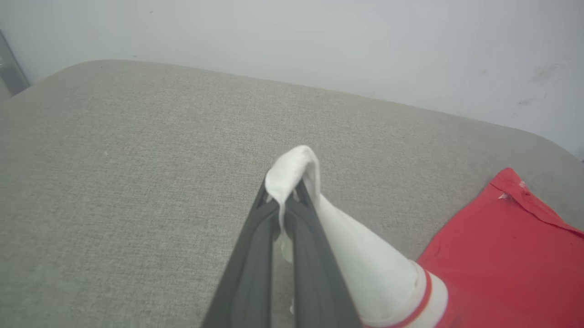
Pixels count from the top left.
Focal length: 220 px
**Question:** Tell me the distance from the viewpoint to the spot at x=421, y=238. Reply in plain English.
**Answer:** Approximately 8 inches.

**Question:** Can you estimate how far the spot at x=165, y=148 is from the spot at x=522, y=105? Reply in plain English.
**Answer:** roughly 38 inches

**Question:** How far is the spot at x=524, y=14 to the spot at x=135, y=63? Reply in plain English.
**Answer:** It's about 34 inches.

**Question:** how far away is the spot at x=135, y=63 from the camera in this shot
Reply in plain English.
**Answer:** Roughly 16 inches.

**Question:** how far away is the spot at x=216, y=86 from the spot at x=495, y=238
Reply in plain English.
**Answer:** Looks like 16 inches.

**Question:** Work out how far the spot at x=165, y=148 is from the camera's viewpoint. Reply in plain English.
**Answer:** 9 inches.

